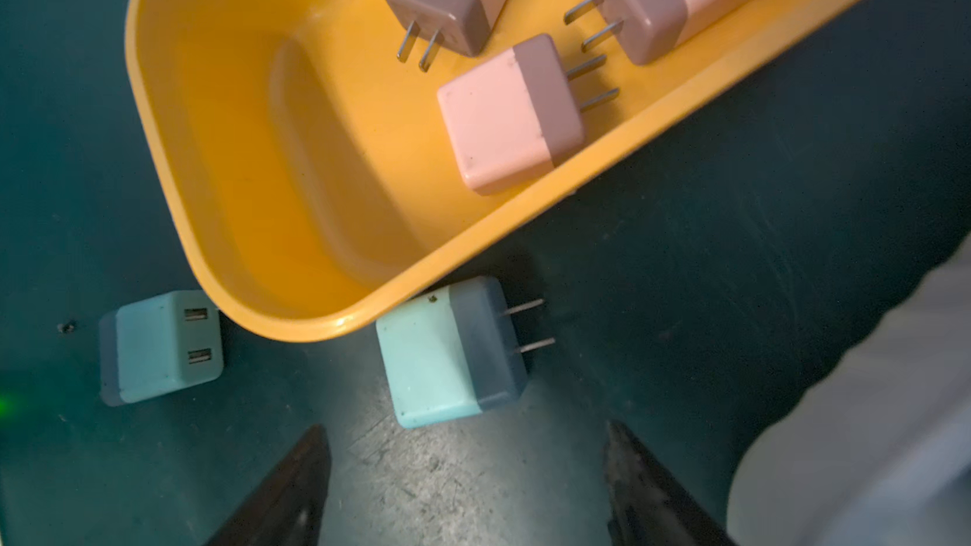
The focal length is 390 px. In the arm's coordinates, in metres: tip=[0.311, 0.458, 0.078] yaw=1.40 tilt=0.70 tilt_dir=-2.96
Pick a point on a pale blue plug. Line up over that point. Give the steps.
Pale blue plug: at (453, 351)
Where the gripper would land: (513, 406)
Error right in the image: about -0.017 m
Error up in the image: about 0.020 m
Image right, in the arm's axes = (cos(yaw), sin(yaw)) = (cos(1.40), sin(1.40)) = (0.170, 0.985)
Image up, in the arm's axes = (-sin(yaw), cos(yaw)) = (-0.985, 0.170)
Move = error right * image right + error up * image up = -0.017 * (0.170, 0.985) + 0.020 * (-0.985, 0.170) = (-0.023, -0.013) m
Goal = tip + move = (0.311, 0.458) + (-0.023, -0.013) = (0.288, 0.445) m
Length of the move = sqrt((-0.023)^2 + (-0.013)^2) = 0.026 m
Lined up already (within 0.02 m)? 0.026 >= 0.02, so no
